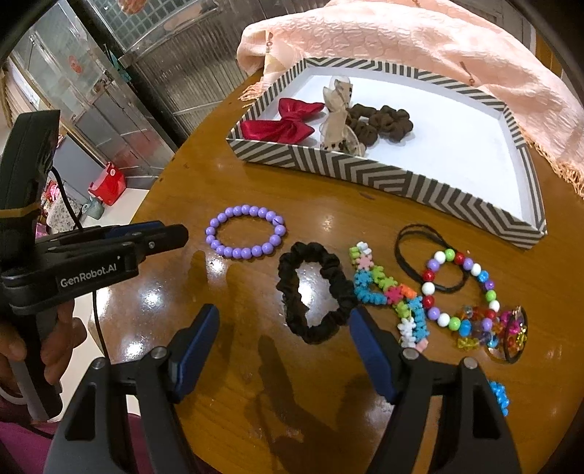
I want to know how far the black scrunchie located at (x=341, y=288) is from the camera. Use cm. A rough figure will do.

It's 15 cm away.

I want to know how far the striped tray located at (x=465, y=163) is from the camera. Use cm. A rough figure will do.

It's 16 cm away.

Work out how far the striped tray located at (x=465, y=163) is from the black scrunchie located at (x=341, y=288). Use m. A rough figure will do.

Approximately 0.19 m.

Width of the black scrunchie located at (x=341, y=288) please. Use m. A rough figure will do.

Around 0.05 m, I'd say.

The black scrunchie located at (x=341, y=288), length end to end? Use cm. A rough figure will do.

About 7 cm, I think.

